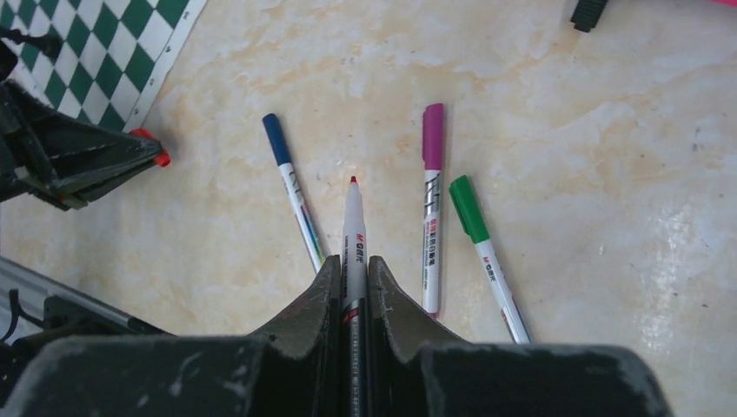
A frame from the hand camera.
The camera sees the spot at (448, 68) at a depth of 0.242 m.
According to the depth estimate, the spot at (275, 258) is 0.310 m from the camera.
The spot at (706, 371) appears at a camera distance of 0.191 m.
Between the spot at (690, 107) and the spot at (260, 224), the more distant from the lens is the spot at (260, 224).
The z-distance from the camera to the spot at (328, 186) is 0.285 m.
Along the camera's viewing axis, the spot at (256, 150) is 0.314 m out.
